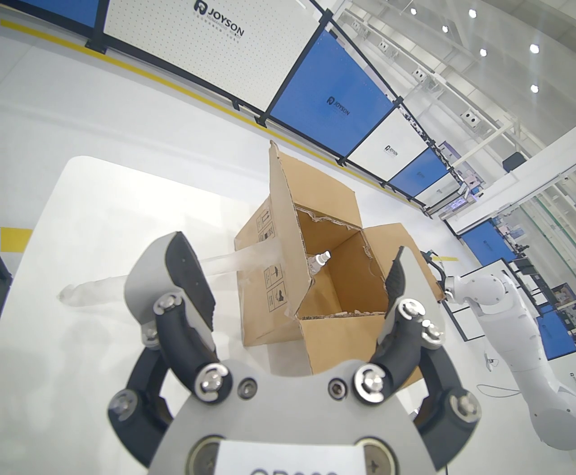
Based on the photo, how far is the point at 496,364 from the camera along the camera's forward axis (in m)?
2.817

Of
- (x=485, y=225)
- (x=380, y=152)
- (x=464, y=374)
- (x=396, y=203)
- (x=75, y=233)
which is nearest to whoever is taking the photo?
(x=75, y=233)

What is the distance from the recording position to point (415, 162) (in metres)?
3.493

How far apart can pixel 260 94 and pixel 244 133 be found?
47.7 centimetres

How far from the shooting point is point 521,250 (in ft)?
13.658

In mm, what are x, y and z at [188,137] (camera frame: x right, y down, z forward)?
(-769, -750, 1566)

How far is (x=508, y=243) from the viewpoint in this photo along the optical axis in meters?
4.197

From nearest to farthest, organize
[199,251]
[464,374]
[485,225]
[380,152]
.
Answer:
1. [199,251]
2. [464,374]
3. [380,152]
4. [485,225]

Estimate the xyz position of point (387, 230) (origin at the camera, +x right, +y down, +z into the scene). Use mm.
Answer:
(265, -19, 589)

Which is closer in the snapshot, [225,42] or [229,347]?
[229,347]

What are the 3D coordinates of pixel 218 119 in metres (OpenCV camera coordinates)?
(-0.664, -1.085, 1.927)

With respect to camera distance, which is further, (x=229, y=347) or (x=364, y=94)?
(x=364, y=94)

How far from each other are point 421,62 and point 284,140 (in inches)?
185.94

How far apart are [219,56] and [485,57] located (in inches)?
222.41

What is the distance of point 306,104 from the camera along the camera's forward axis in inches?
91.09

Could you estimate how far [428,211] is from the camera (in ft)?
15.321

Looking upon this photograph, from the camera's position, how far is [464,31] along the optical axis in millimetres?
3937

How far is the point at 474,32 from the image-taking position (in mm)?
3767

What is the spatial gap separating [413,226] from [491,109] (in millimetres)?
3573

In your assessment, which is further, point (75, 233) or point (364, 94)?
point (364, 94)

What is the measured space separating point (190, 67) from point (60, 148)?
1334 mm

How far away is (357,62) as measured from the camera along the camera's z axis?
2061 mm

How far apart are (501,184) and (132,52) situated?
6.130 m
